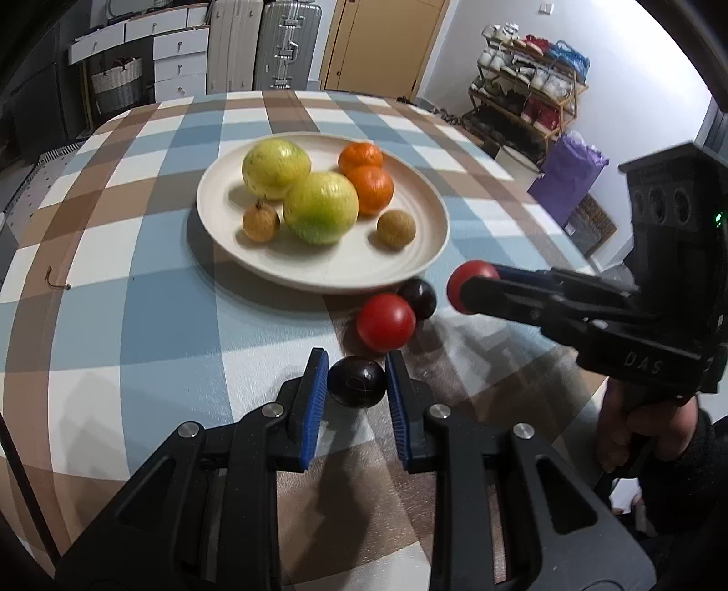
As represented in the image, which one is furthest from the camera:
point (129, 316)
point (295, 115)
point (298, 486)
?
point (295, 115)

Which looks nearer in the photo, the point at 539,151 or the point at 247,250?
the point at 247,250

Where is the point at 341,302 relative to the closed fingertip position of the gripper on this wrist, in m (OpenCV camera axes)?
(-0.011, -0.022, 0.078)

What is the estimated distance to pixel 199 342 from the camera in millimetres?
161

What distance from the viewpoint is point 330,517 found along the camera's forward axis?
0.378ft

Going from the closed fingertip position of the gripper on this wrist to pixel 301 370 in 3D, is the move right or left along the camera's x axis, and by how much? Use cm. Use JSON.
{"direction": "left", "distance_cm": 3.4}

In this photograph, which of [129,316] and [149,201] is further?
[149,201]

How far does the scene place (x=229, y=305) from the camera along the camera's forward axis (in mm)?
183

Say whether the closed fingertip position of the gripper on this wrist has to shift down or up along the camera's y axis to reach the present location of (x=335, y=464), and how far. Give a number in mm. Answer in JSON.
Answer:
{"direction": "down", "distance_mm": 68}

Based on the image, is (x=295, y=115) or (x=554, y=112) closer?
(x=295, y=115)

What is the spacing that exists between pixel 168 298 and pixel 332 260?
0.134 metres

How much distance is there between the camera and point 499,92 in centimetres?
150.0

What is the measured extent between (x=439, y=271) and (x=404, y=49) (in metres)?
3.357

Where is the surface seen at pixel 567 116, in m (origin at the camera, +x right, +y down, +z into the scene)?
(1.378, -1.104, 1.176)

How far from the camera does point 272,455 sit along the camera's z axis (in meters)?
0.064

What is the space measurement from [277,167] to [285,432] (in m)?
0.207

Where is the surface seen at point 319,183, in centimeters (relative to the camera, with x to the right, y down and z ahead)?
(-2.7, -7.4, 19.4)

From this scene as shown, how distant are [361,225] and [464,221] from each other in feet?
0.475

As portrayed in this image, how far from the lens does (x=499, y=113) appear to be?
5.352ft

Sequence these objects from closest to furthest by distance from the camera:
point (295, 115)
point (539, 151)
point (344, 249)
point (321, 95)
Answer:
point (344, 249) < point (295, 115) < point (321, 95) < point (539, 151)

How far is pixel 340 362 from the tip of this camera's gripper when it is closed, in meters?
0.010

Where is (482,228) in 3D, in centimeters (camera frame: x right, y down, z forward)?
(16.0, -7.1, 32.4)

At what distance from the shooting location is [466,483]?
48 millimetres

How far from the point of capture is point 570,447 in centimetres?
16.5

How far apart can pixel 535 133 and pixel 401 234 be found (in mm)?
1837

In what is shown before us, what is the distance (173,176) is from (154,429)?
10.58 inches

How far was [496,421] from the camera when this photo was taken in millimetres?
173
